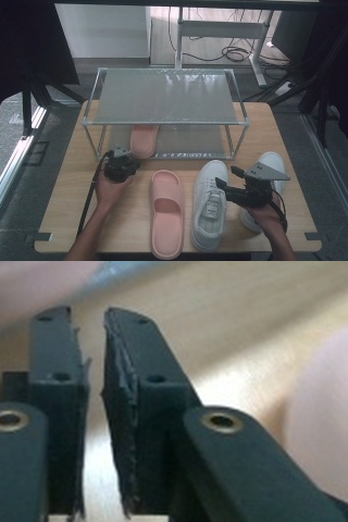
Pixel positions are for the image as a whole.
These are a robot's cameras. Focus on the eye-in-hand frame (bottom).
Which one is closer up, point column 289, row 375 or point column 98, row 514? Reply in plain English.
Point column 98, row 514, by the look of it.
How far apart are point column 98, row 514 and point column 56, row 337 in real space, point to point? Report lengths in centimetres. Reply in plain English.
They're about 6.6 cm apart.
In the actual world, point column 222, row 381 is how far from point column 289, row 375? Report lengths in centimetres. Reply in plain English.
The distance is about 2.4 cm.
Point column 56, row 337 — depth? Report lengths in centimetres. Reply in plain English.
8.2 cm.
which is deeper point column 331, row 264 or point column 140, row 465
Reply in plain English.
Point column 331, row 264 is deeper.
Point column 222, row 381 is how far from the camera? Report lengths in centimetres. Reply in plain English.
The camera is 16.5 cm from point column 222, row 381.
What's the distance from my viewpoint to point column 7, row 354? Report lengths in centimetres. Reply in plain English.
It's roughly 14.4 cm from the lens.
